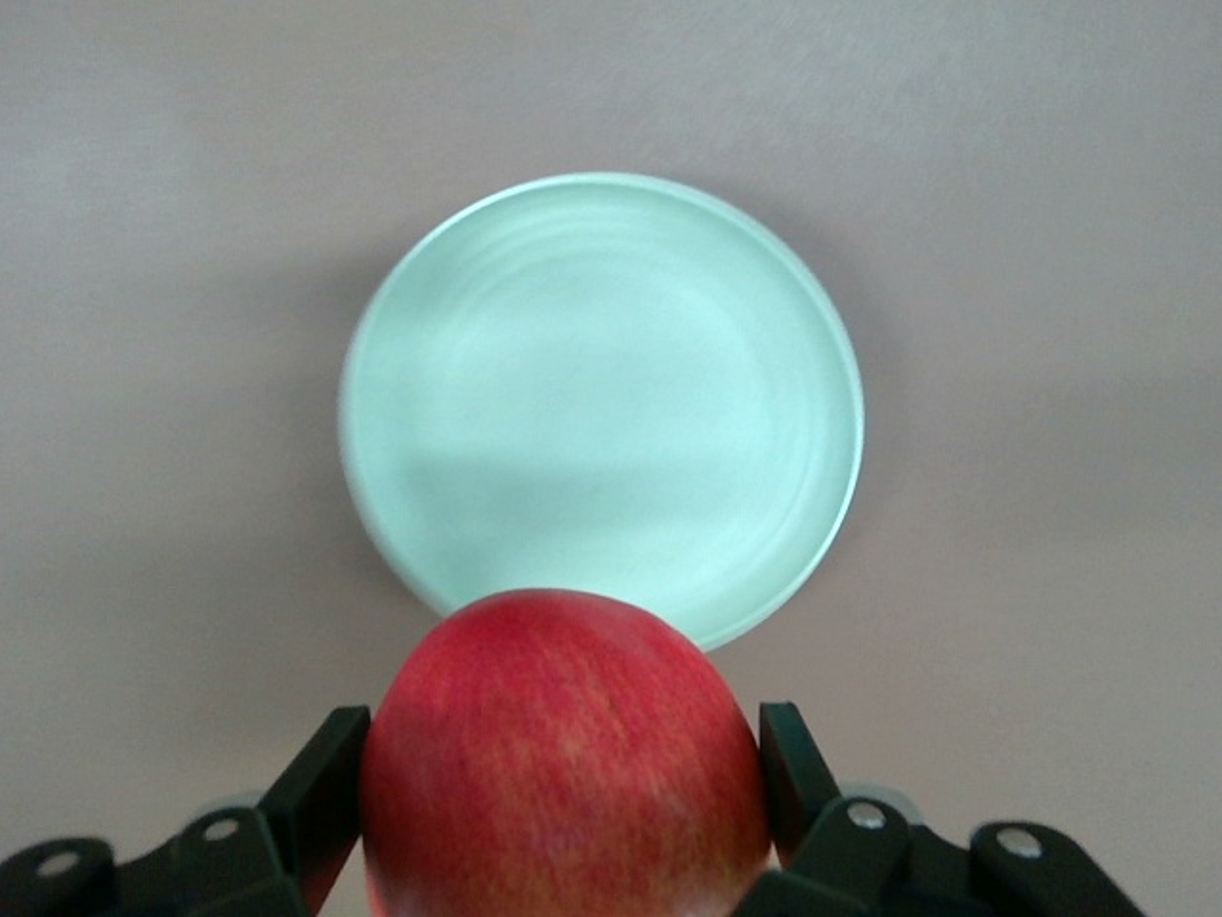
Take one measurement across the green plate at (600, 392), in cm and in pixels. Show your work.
Physical size: about 22.3 cm
Opposite edges: (345, 369), (862, 437)
Apparent size = sqrt((862 - 345)^2 + (437 - 369)^2) = 521 px
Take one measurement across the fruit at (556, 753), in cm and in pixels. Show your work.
Physical size: about 7.0 cm
Opposite edges: (365, 753), (757, 753)
Apparent size = 757 - 365 = 392 px
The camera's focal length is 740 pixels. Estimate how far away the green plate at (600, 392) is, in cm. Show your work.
Depth = focal length * physical size / apparent size = 740 * 22.3 / 521 = 31.7 cm
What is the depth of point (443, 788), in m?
0.111
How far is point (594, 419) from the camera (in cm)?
33.3
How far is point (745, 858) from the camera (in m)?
0.118
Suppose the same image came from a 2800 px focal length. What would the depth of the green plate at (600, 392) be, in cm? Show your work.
Depth = focal length * physical size / apparent size = 2800 * 22.3 / 521 = 119.8 cm
